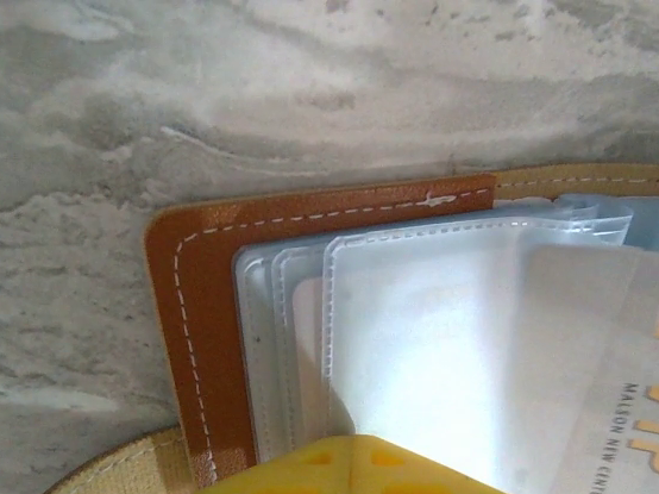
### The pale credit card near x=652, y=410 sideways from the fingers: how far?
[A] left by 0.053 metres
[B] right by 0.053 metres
[B] right by 0.053 metres

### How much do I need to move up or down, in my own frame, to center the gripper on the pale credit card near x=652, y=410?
Up by 0.017 metres

